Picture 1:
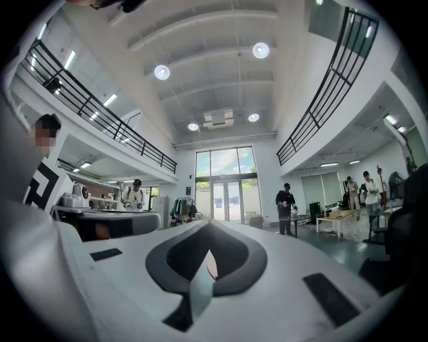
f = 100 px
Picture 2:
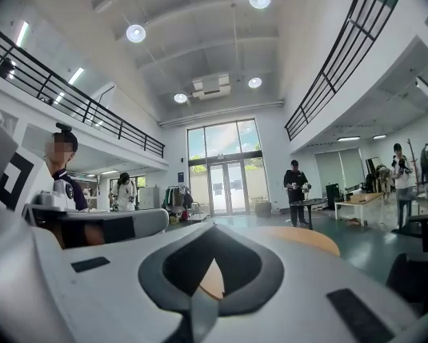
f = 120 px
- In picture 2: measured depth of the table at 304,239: 2.1 feet
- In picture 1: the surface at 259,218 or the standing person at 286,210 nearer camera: The standing person at 286,210
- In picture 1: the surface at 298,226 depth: 9.7 feet
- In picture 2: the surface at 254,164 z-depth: 15.5 feet
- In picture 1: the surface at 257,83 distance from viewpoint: 10.4 feet
